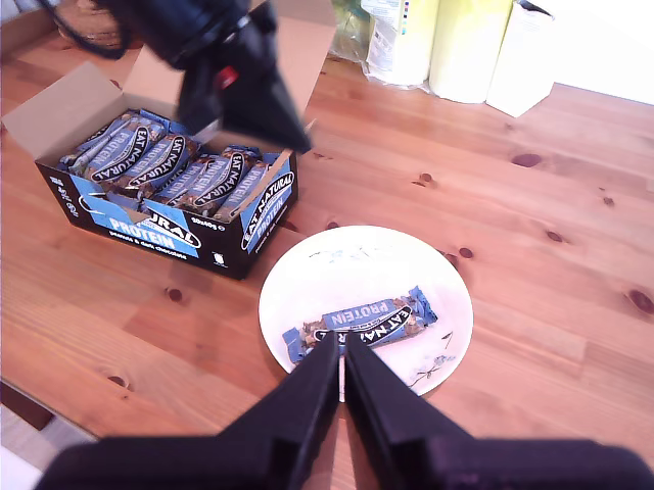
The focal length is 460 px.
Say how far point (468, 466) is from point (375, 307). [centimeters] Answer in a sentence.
Measured in 3D, the distance from point (468, 466) to point (375, 307) is 38.5 centimeters.
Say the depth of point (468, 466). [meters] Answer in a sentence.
The range from the camera to point (468, 466) is 0.053 meters.
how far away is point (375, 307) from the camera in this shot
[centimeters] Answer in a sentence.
Along the camera's viewing axis, point (375, 307) is 43.6 centimeters out.
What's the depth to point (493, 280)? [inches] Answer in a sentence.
In this image, the depth of point (493, 280) is roughly 19.4 inches.
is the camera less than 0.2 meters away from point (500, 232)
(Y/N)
N
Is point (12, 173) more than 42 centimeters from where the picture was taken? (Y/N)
Y
